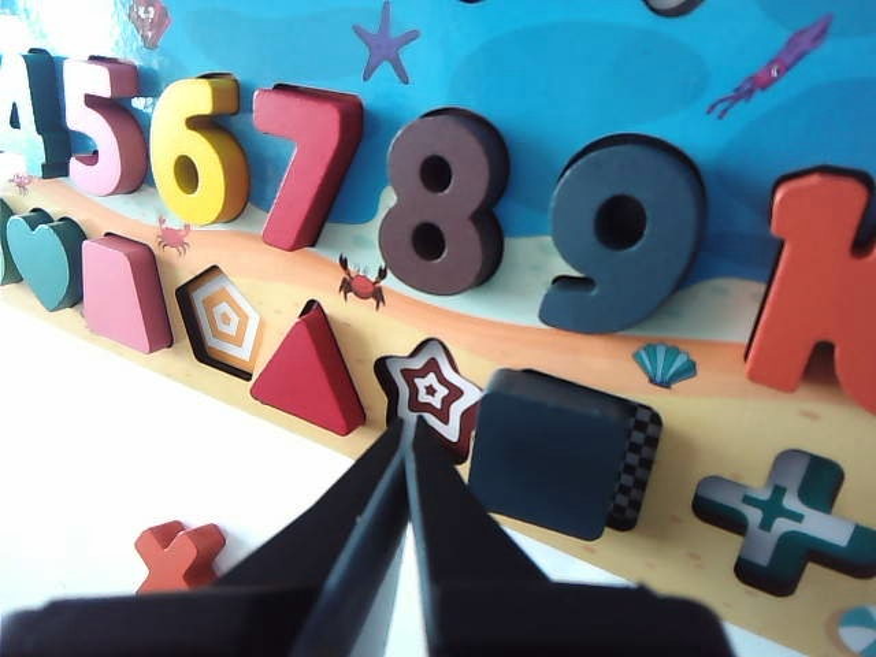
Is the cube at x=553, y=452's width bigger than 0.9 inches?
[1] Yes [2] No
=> 1
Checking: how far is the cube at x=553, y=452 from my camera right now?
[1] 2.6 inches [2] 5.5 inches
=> 2
